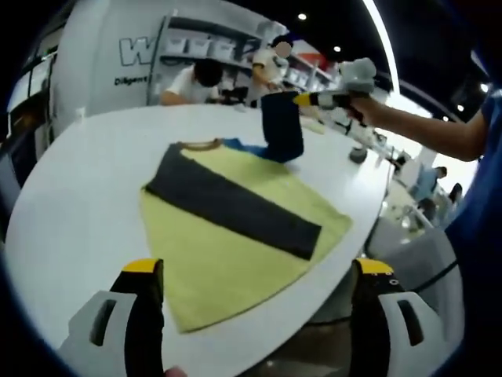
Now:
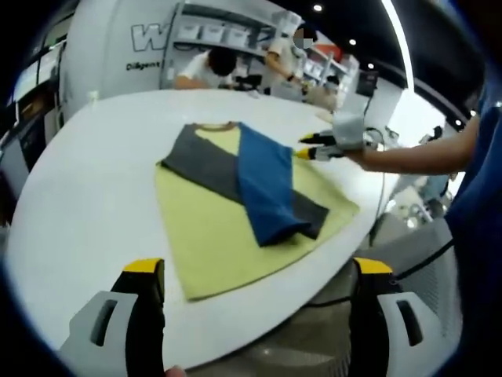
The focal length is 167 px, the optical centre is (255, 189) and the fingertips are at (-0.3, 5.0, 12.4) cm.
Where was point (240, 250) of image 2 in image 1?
[232, 275]
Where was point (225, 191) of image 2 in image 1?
[213, 215]
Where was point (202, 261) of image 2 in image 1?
[194, 290]
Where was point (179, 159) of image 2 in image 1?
[164, 183]
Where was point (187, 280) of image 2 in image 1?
[179, 310]
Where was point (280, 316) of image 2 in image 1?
[279, 340]
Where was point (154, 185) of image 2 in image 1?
[139, 211]
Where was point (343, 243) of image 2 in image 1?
[339, 260]
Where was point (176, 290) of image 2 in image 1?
[170, 321]
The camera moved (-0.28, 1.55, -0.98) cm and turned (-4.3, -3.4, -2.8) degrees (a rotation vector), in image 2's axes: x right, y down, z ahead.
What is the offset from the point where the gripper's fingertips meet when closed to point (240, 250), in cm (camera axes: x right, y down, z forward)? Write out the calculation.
Same point in image 1: (232, 275)
Lens distortion: too large to triangulate
Estimated depth ~ 20.4 cm
Right of the camera ~ -1.9 cm
Down from the camera ~ 7.8 cm
Offset = (right, down, depth) - fingertips = (-1.9, 7.8, 20.4) - (-0.3, 5.0, 12.4) = (-1.6, 2.8, 8.0) cm
Between the fingers? no
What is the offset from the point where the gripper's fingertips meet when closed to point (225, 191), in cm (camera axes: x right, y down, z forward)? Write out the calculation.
Same point in image 1: (213, 215)
Lens distortion: small
With the camera's turn undone = (213, 215) rotated by (4.3, 3.4, 2.8) degrees = (223, 200)
Shift in y = 200 - 191 = 9 px, too small to triangulate
Estimated depth ~ 27.5 cm
Right of the camera = (x - centre x) * depth / focal length = (225 - 255) * 27.5 / 167 = -4.9 cm
Down from the camera = (y - centre y) * depth / focal length = (191 - 189) * 27.5 / 167 = 0.3 cm
Offset = (right, down, depth) - fingertips = (-4.9, 0.3, 27.5) - (-0.3, 5.0, 12.4) = (-4.6, -4.7, 15.1) cm
Between the fingers? no
